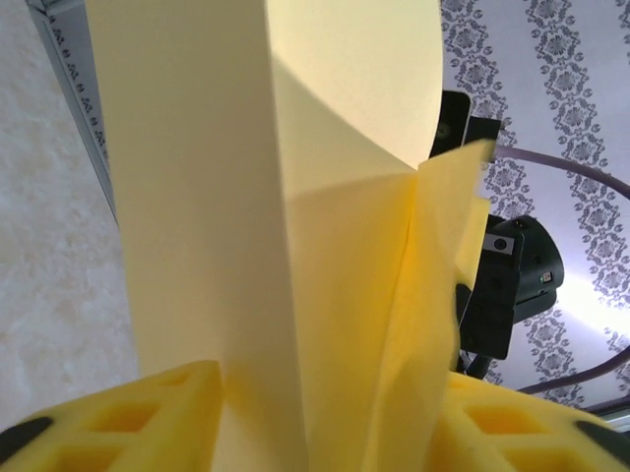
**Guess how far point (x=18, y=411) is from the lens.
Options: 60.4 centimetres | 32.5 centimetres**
32.5 centimetres

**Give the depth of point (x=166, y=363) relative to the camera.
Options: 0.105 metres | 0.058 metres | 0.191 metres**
0.105 metres

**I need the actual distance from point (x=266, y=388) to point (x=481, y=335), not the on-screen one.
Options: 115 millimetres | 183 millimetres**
115 millimetres

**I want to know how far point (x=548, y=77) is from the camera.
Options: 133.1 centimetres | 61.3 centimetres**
61.3 centimetres

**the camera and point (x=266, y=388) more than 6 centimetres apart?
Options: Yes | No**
Yes

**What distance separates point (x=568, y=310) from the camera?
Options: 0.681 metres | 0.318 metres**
0.681 metres

